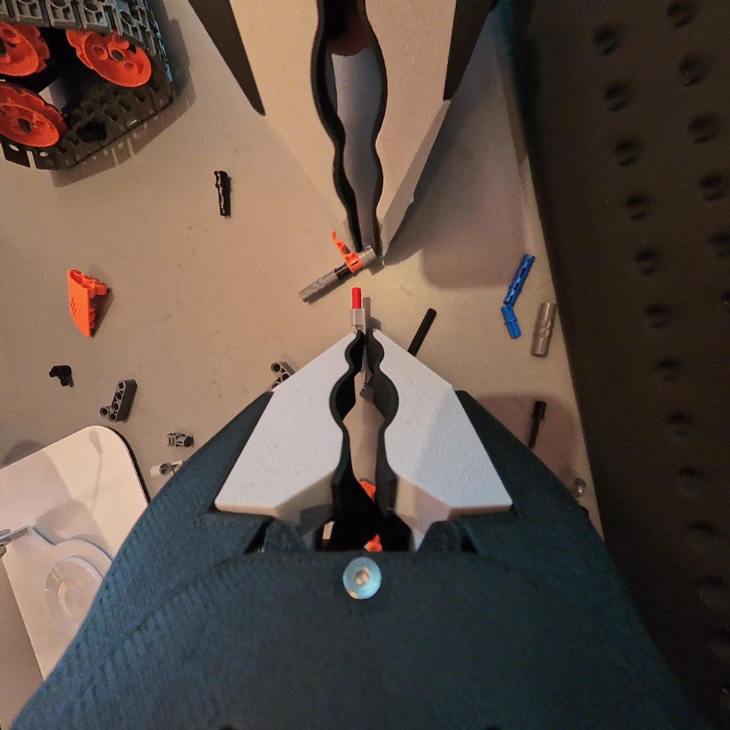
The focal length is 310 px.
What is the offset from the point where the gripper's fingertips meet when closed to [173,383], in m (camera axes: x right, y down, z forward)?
(-0.128, 0.028, 0.053)

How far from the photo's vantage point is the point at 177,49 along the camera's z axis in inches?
7.40

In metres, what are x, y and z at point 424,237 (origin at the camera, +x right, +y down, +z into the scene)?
(0.031, -0.067, 0.159)

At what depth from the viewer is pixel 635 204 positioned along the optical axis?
119 millimetres

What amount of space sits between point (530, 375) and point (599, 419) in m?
0.03

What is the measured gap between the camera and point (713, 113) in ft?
0.36

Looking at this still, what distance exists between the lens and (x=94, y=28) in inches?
5.78

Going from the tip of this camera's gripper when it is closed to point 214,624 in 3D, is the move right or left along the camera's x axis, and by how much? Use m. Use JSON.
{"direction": "left", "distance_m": 0.022}

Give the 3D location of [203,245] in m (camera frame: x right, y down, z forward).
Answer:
(-0.102, -0.075, 0.192)

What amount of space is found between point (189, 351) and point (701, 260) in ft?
0.84

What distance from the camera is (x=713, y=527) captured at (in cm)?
11.9

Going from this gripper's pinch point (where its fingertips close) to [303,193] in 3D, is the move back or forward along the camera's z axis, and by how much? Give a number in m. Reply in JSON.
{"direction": "forward", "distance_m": 0.023}

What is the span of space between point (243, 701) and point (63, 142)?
1.049 feet

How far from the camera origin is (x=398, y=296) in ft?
0.54

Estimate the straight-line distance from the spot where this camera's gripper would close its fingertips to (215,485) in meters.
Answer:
0.10

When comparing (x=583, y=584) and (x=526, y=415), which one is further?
(x=526, y=415)

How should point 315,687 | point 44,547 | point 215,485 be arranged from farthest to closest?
point 44,547, point 215,485, point 315,687

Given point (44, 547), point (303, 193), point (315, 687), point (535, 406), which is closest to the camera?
point (315, 687)

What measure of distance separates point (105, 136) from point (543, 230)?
0.901 ft

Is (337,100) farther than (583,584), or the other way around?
(337,100)

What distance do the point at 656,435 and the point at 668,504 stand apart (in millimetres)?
28

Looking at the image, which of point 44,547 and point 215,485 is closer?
point 215,485

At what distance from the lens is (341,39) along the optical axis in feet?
0.39

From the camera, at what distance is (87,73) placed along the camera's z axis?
20.4 centimetres

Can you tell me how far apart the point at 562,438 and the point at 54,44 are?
351 millimetres

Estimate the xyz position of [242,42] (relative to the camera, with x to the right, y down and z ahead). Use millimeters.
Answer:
(-36, -96, 91)

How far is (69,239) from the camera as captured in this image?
21.9cm
